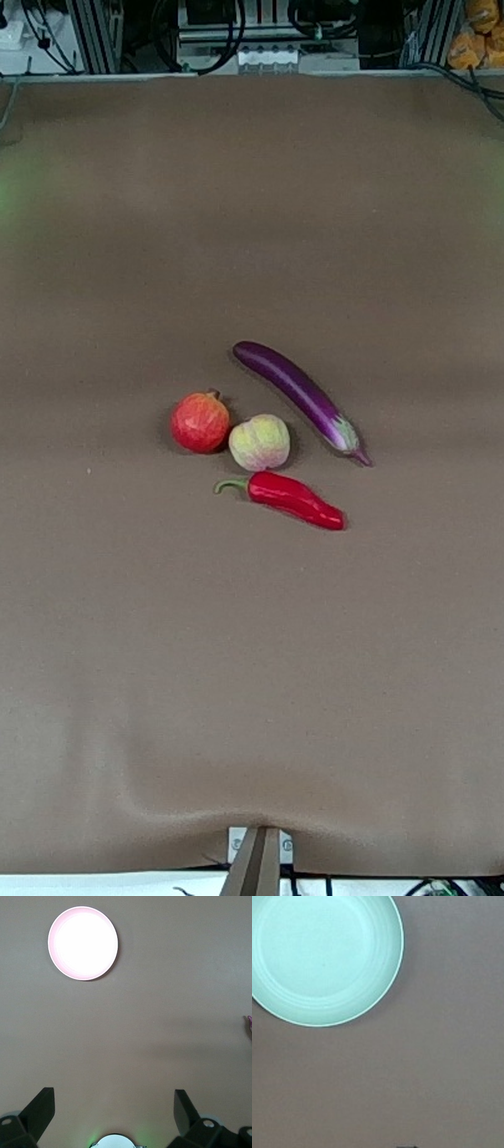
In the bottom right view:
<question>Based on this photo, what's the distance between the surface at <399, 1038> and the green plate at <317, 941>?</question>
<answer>17.6 cm</answer>
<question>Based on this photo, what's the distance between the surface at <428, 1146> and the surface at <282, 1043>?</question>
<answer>25.8 cm</answer>
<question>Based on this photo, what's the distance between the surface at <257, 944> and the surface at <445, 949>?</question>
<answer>25.4 cm</answer>
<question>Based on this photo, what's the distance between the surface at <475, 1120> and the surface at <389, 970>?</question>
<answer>25.6 cm</answer>
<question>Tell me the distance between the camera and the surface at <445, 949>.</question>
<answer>67.9 cm</answer>
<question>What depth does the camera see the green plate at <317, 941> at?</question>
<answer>64.3 cm</answer>
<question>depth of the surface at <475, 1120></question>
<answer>74.0 cm</answer>
